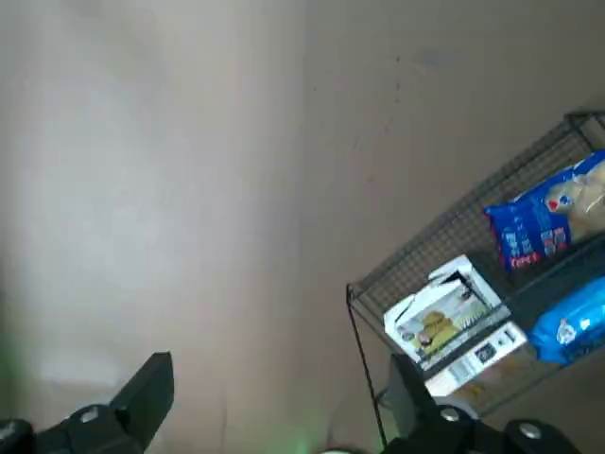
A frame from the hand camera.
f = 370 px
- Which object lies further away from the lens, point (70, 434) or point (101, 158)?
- point (101, 158)
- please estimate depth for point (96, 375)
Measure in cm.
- 70.4 centimeters
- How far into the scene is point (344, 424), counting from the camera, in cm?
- 65.8 centimeters
